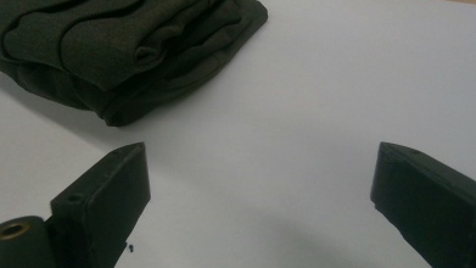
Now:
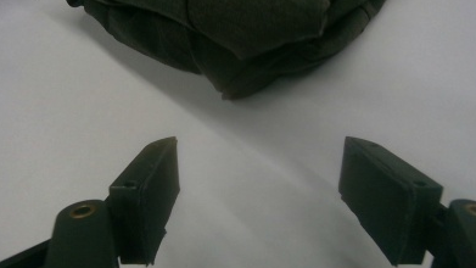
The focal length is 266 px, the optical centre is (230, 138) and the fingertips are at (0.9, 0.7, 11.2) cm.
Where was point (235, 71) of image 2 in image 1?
[107, 101]
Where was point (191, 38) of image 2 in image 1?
[73, 80]
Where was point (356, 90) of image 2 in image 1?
[217, 113]
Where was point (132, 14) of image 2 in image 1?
[33, 68]
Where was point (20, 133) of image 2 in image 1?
out of view
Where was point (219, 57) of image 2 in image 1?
[97, 92]
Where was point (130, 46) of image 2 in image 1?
[37, 94]
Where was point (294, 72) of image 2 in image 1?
[159, 101]
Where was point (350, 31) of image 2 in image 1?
[199, 71]
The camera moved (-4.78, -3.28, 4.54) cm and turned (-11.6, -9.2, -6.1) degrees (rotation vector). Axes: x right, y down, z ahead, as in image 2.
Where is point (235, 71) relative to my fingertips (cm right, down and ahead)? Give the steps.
Same point in image 1: (107, 101)
Lens distortion: small
Without the rotation = (107, 101) rotated by (11.6, 9.2, 6.1) degrees = (158, 37)
Parallax in x = 158 − 235 = -77 px
Pixels from centre = 158 − 230 = -72 px
Depth = (focal length × move right − pixels from centre × move ahead) ÷ parallax = (266 × (-4.78) − (-72) × 4.54) ÷ (-77) = (-1271.48 − (-326.88)) ÷ (-77) = -944.6 ÷ (-77) = 12.3 cm
Right of the camera = (x − centre x) × depth ÷ focal length = (235 − 230) × 12.3 ÷ 266 = 0.2 cm
Down from the camera = (y − centre y) × depth ÷ focal length = (71 − 138) × 12.3 ÷ 266 = -3.1 cm
From the fingertips = (right, down, depth) − fingertips = (0.2, -3.1, 12.3) − (0.9, 0.7, 11.2) = (-0.7, -3.8, 1.1) cm
Would the fingertips close on that exact spot? no
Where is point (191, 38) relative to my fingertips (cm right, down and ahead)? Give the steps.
Same point in image 1: (73, 80)
Lens distortion: small
Without the rotation = (73, 80) rotated by (11.6, 9.2, 6.1) degrees = (127, 13)
Parallax in x = 127 − 191 = -64 px
Pixels from centre = 127 − 230 = -103 px
Depth = (focal length × move right − pixels from centre × move ahead) ÷ parallax = (266 × (-4.78) − (-103) × 4.54) ÷ (-64) = (-1271.48 − (-467.62)) ÷ (-64) = -803.86 ÷ (-64) = 12.6 cm
Right of the camera = (x − centre x) × depth ÷ focal length = (191 − 230) × 12.6 ÷ 266 = -1.8 cm
Down from the camera = (y − centre y) × depth ÷ focal length = (38 − 138) × 12.6 ÷ 266 = -4.7 cm
From the fingertips = (right, down, depth) − fingertips = (-1.8, -4.7, 12.6) − (0.9, 0.7, 11.2) = (-2.7, -5.4, 1.4) cm
Would the fingertips close on that exact spot? no
